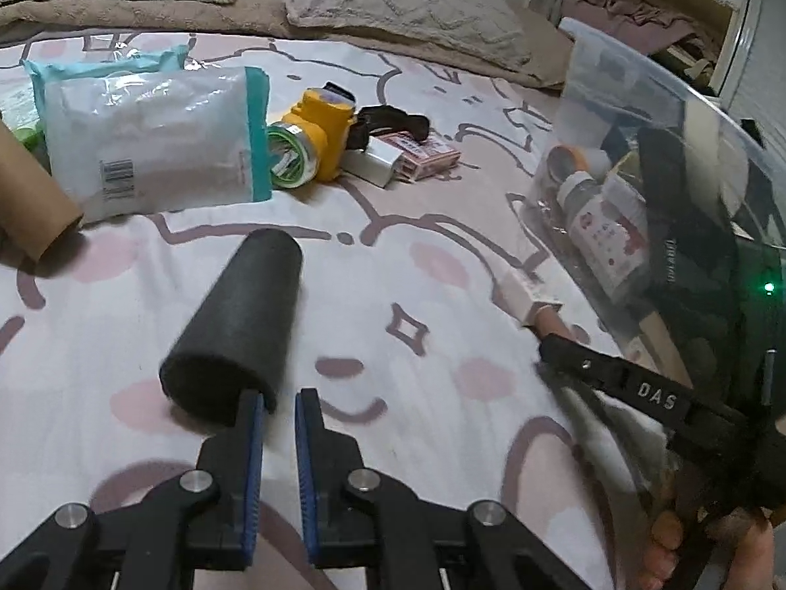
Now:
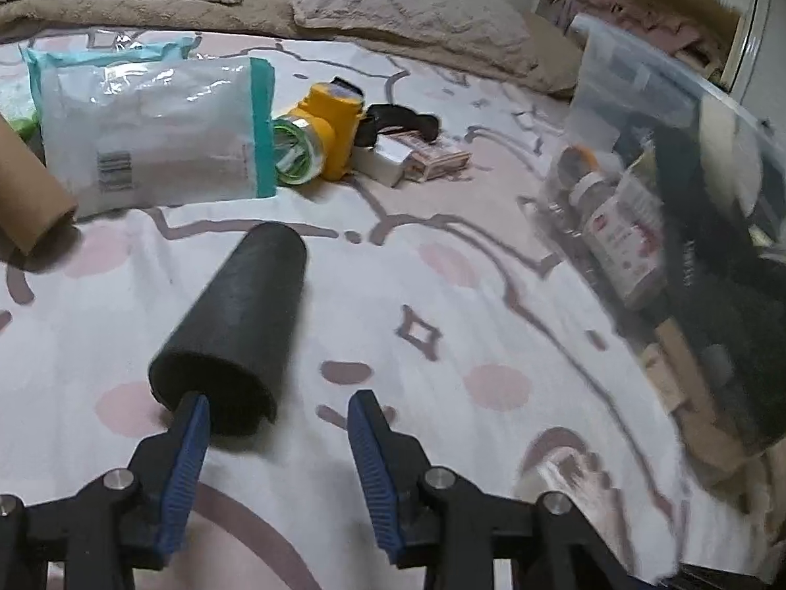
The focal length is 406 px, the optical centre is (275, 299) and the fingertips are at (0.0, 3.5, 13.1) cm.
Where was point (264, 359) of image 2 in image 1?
[266, 358]
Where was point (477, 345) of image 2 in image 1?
[464, 341]
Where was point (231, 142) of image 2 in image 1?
[228, 150]
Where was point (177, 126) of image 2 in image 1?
[177, 135]
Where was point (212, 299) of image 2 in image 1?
[215, 304]
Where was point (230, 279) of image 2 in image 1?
[231, 284]
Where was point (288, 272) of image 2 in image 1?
[285, 275]
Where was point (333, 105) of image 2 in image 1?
[325, 110]
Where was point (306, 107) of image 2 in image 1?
[299, 112]
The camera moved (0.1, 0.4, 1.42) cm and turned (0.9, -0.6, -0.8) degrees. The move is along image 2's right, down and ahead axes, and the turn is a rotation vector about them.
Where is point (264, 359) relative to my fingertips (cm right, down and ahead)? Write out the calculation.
Same point in image 1: (266, 358)
Lens distortion: small
Corrected for the turn = (266, 358) rotated by (-0.9, 0.6, 0.8) degrees = (269, 364)
Shift in x = 269 - 264 = 5 px, too small to triangulate
Depth by eye ≈ 13.1 cm
Right of the camera = (x - centre x) · depth / focal length = (264 - 275) · 13.1 / 406 = -0.4 cm
Down from the camera = (y - centre y) · depth / focal length = (359 - 299) · 13.1 / 406 = 1.9 cm
From the fingertips = (right, down, depth) - fingertips = (-0.4, 1.9, 13.1) - (0.0, 3.5, 13.1) = (-0.4, -1.6, 0.0) cm
Would the fingertips close on that exact spot? maybe
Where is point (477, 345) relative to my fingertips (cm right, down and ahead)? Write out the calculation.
Same point in image 1: (464, 341)
Lens distortion: too large to triangulate
Depth by eye ≈ 20.1 cm
Right of the camera ≈ 11.0 cm
Down from the camera ≈ 2.5 cm
From the fingertips = (right, down, depth) - fingertips = (11.0, 2.5, 20.1) - (0.0, 3.5, 13.1) = (11.0, -1.0, 7.0) cm
Would the fingertips close on that exact spot? no
